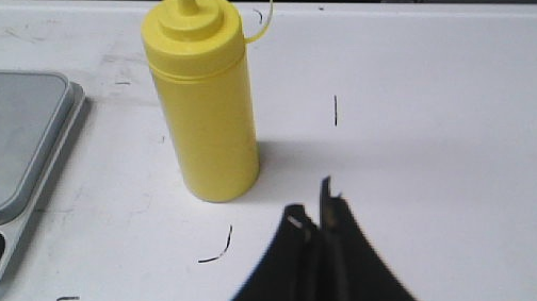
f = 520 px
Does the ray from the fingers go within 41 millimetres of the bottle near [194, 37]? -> Nope
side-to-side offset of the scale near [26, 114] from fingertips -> 238 millimetres left
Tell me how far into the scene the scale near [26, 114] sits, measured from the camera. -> 437 millimetres
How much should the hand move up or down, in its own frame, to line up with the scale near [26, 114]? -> 94 millimetres down
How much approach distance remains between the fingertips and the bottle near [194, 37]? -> 199 millimetres
